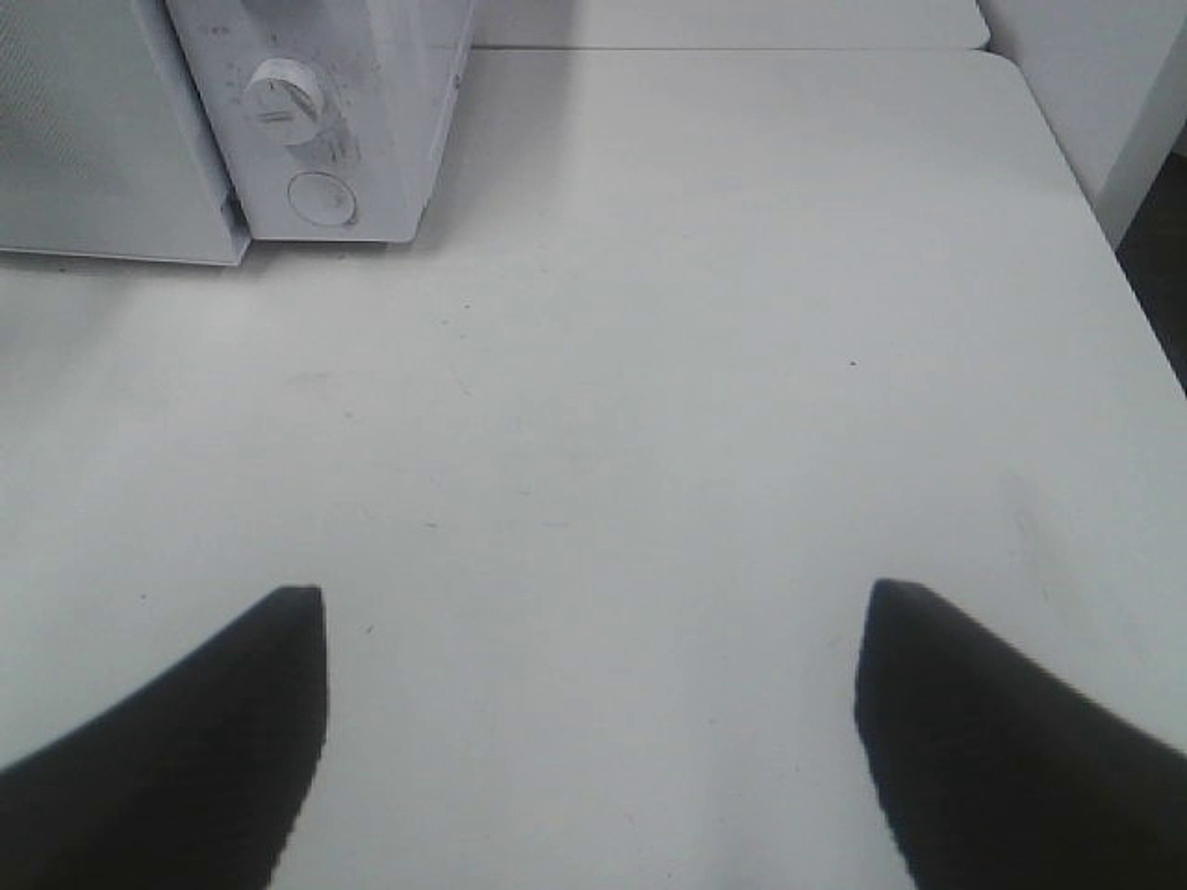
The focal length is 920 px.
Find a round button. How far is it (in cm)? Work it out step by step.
Position in the image: (319, 195)
Edge pixels: (290, 199), (355, 199)
Apparent size = 355 - 290 = 65 px
True size ≈ 3.5 cm
Depth = focal length · true size / apparent size = 920 · 3.5 / 65 = 49.5 cm
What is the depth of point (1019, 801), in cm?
8.3
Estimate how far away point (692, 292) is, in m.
0.521
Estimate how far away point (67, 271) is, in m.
0.537
